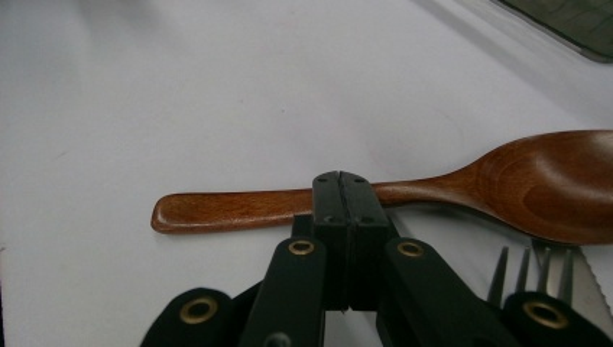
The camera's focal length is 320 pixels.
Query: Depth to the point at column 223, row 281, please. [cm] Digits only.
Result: 11.2
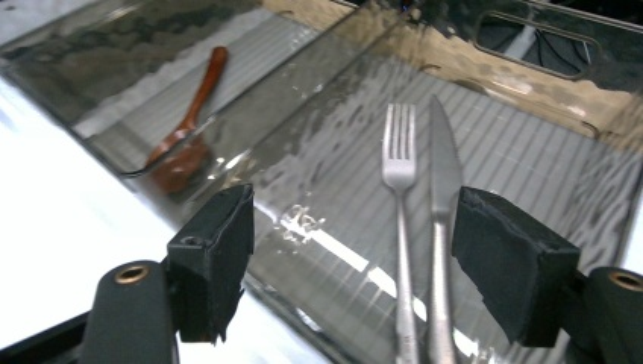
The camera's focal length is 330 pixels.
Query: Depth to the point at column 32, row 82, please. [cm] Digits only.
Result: 22.8
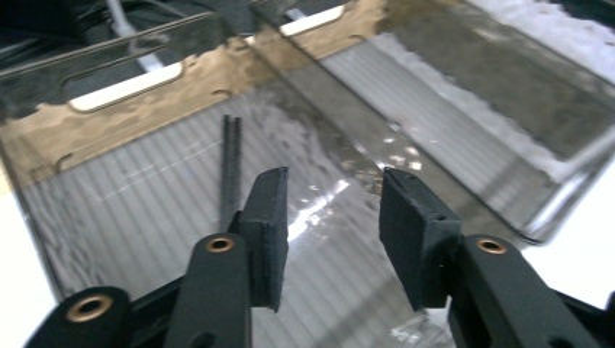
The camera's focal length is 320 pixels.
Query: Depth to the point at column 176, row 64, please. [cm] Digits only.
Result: 24.7
